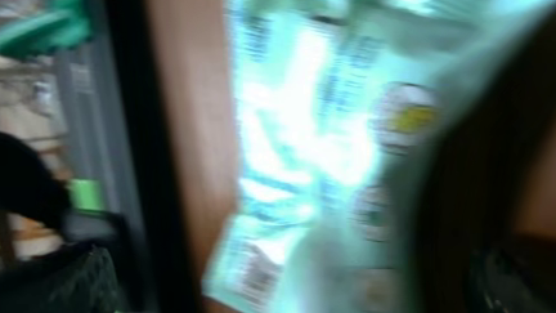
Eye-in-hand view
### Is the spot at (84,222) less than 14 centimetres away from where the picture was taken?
no

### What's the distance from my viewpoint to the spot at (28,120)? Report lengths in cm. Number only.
243.3

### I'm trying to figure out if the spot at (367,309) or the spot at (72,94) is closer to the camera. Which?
spot at (367,309)

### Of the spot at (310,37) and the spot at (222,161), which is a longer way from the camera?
spot at (222,161)

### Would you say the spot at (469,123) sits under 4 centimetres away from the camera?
no

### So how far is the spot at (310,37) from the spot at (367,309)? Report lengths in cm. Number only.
6.1

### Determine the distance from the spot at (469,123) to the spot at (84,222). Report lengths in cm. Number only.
17.9

